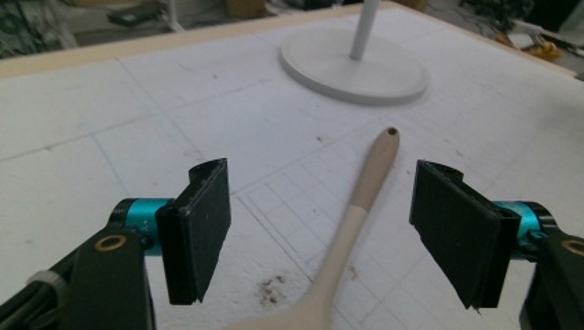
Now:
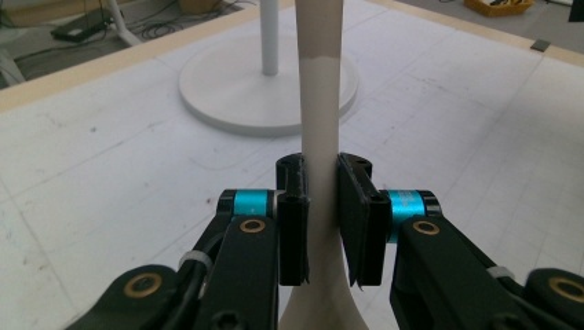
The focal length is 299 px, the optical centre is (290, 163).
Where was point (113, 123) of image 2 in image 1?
[230, 74]
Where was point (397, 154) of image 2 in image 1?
[466, 132]
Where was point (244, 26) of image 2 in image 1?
[324, 22]
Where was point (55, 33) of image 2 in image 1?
[111, 16]
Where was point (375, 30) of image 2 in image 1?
[437, 42]
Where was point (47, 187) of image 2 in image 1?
[188, 109]
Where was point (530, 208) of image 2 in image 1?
[580, 186]
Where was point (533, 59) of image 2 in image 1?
[578, 85]
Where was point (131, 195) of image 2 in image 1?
[256, 125]
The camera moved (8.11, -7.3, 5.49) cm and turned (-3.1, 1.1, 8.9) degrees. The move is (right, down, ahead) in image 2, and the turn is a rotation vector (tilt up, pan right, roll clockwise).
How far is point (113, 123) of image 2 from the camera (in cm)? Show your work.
Same point in image 1: (230, 74)
Lens distortion: small
With the camera's turn undone = (230, 74) rotated by (3.1, -1.1, -8.9) degrees = (208, 67)
Shift in x = 208 - 113 = 95 px
Pixels from centre = 208 - 290 = -82 px
Depth = (focal length * move right - pixels from centre * move ahead) / shift = (299 * 8.11 - (-82) * 5.49) / 95 = (2424.89 - (-450.18)) / 95 = 2875.07 / 95 = 30.3 cm
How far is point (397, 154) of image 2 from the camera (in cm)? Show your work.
Same point in image 1: (466, 132)
Lens distortion: small
With the camera's turn undone = (466, 132) rotated by (3.1, -1.1, -8.9) degrees = (452, 90)
Shift in y = 90 - 154 = -64 px
Pixels from centre = 90 - 163 = -73 px
Depth = (focal length * move down - pixels from centre * move ahead) / shift = (299 * (-7.3) - (-73) * 5.49) / (-64) = (-2182.7 - (-400.77)) / (-64) = -1781.93 / (-64) = 27.8 cm
